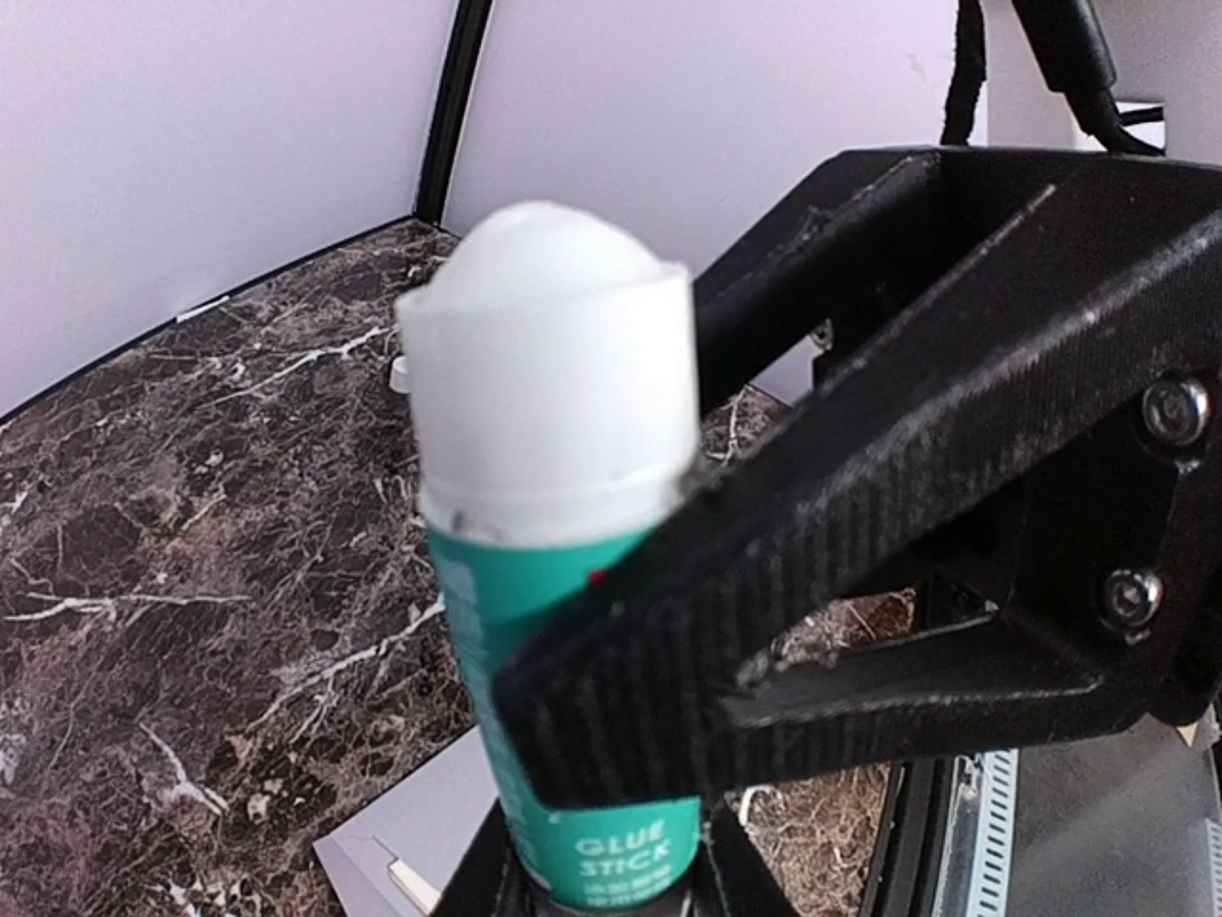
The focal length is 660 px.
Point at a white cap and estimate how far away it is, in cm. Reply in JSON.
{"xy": [548, 339], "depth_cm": 4.0}
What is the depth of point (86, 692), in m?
0.278
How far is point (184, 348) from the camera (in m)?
0.498
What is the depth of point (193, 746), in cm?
28.5
